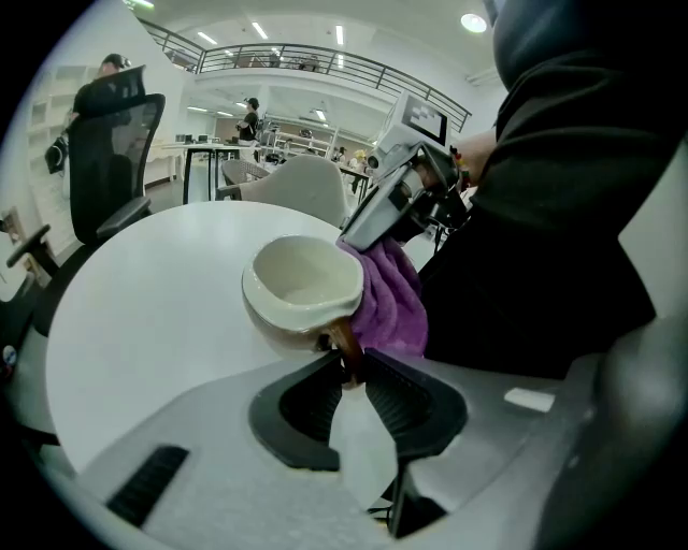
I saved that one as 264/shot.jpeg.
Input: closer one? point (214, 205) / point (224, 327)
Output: point (224, 327)
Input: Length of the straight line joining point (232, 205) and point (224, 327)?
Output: approx. 0.296 m
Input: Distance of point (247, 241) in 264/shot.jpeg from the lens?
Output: approx. 0.237 m
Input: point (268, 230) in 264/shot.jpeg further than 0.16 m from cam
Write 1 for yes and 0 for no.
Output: 1
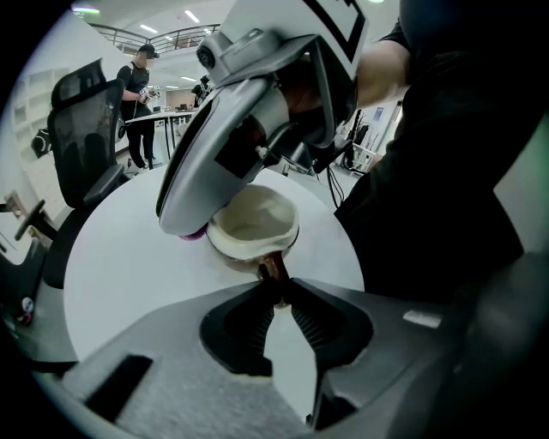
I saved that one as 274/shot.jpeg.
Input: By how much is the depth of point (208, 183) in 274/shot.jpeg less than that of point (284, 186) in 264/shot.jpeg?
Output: 0.557 m
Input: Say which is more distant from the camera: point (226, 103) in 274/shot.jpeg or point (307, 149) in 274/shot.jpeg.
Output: point (307, 149) in 274/shot.jpeg
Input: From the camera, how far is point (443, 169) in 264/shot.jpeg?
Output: approx. 0.131 m
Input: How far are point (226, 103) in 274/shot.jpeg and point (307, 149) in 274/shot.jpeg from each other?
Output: approx. 0.085 m
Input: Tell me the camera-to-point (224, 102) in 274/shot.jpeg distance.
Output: approx. 0.063 m
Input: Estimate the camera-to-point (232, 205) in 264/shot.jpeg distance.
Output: approx. 0.298 m
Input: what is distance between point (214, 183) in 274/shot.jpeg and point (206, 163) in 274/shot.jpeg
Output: approx. 0.016 m
